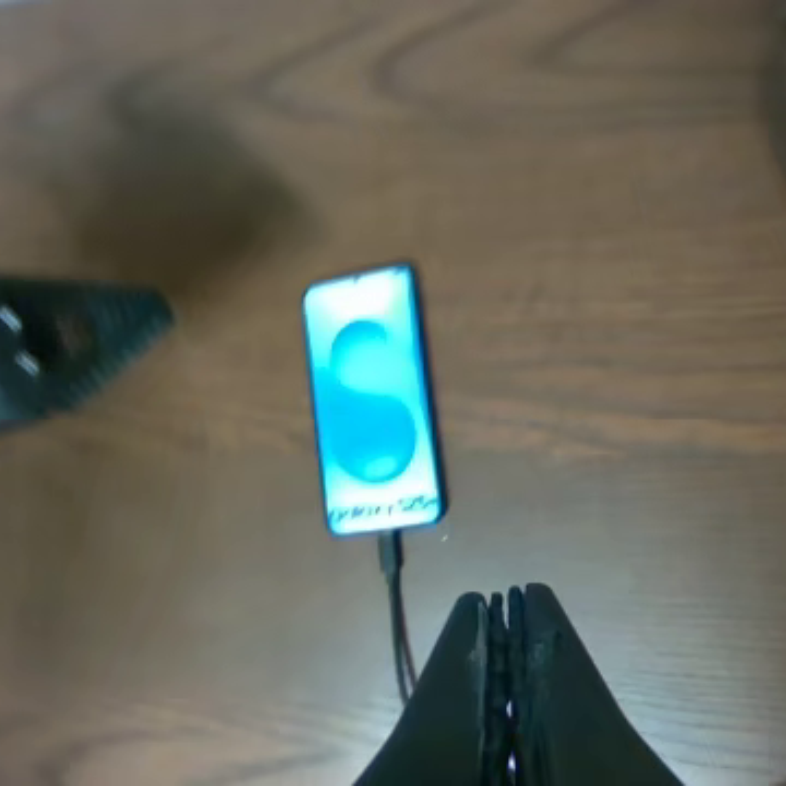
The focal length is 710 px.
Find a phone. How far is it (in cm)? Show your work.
Position in the image: (370, 385)
Endpoints: (357, 273), (387, 529)
Size in the image = √((387 − 357)² + (529 − 273)²) = 258 px
Actual size ≈ 15.8 cm
Depth = focal length × actual size ÷ size in the image = 710 × 15.8 ÷ 258 = 43.5 cm
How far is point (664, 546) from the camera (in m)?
0.39
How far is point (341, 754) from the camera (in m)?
0.42
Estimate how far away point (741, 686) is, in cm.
37.8
